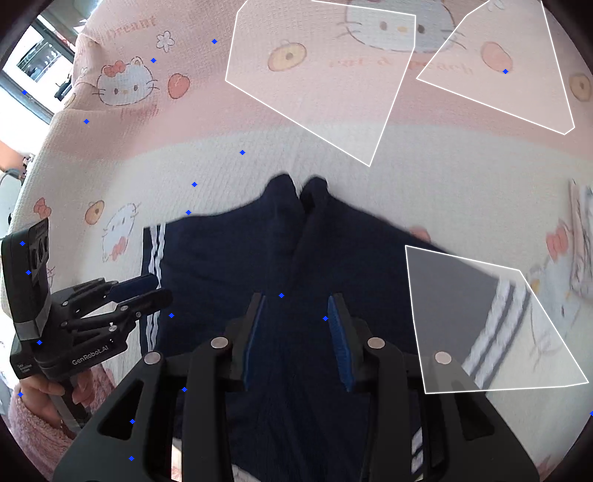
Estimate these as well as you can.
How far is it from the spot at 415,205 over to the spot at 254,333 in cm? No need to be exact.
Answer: ~13 centimetres
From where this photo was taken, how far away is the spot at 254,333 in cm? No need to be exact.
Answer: ~8 centimetres
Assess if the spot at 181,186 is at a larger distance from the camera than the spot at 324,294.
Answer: yes
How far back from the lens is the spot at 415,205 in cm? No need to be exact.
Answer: ~15 centimetres
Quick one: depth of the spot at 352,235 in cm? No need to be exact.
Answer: ~16 centimetres
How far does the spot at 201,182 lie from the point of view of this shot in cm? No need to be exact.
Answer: ~23 centimetres
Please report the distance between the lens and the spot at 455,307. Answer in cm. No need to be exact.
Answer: ~12 centimetres
